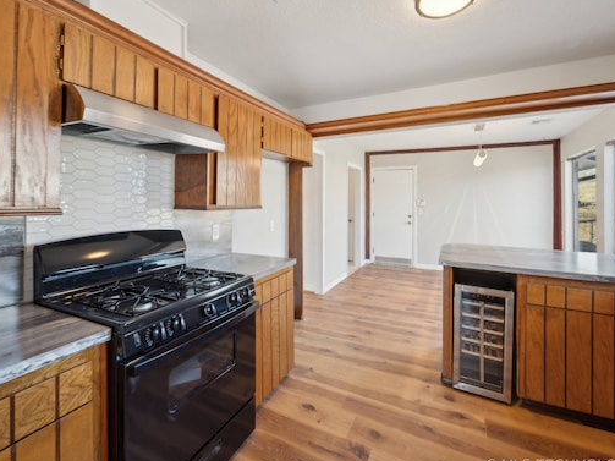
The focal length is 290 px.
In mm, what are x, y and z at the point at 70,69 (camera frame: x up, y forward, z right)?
(678, 1235, -988)

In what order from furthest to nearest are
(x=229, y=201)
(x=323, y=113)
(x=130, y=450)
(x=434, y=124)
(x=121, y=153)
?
(x=323, y=113)
(x=434, y=124)
(x=229, y=201)
(x=121, y=153)
(x=130, y=450)

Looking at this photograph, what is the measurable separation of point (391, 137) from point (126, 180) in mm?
4168

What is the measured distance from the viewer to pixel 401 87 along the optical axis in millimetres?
2751

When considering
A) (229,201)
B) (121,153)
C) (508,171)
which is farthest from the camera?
(508,171)

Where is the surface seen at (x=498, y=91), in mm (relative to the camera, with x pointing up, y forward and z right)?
(1205, 2427, 1646)

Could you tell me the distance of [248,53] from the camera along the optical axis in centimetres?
220

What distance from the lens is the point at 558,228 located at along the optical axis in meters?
4.85

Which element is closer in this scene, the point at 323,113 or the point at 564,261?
the point at 564,261

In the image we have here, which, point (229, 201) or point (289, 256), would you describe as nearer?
point (229, 201)

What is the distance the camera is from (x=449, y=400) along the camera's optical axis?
2052mm

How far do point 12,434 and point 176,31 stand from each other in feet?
6.75

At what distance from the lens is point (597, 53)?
2.05m

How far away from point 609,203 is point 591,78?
75.6 inches

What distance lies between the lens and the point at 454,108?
2.55m

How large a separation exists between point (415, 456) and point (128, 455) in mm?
1382

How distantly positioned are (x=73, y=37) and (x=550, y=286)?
112 inches

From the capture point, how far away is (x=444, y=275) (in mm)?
2231

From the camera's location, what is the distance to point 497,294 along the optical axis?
1.99 metres

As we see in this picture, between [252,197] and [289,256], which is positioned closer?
[252,197]

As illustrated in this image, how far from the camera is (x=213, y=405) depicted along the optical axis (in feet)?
4.84

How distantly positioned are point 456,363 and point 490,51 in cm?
231

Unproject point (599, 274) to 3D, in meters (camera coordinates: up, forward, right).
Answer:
(-0.26, 1.69, 1.73)
